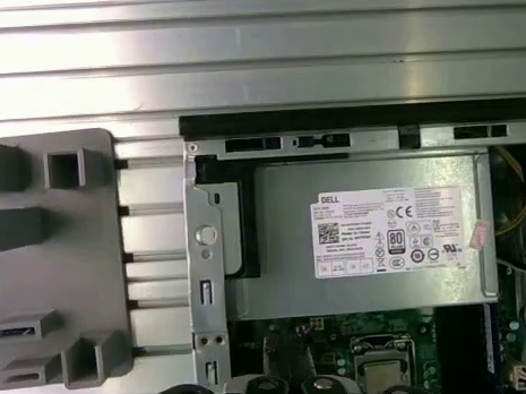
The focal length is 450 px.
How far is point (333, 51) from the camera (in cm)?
38.6
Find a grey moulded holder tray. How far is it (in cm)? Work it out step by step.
Location: (13, 291)
Edges: (0, 139), (15, 386)
Apparent size = √((15 - 0)² + (386 - 139)²) = 247 px
True size ≈ 19.1 cm
Distance = focal length × true size / apparent size = 450 × 19.1 / 247 = 34.8 cm
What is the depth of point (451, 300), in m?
0.226
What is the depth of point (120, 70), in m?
0.382
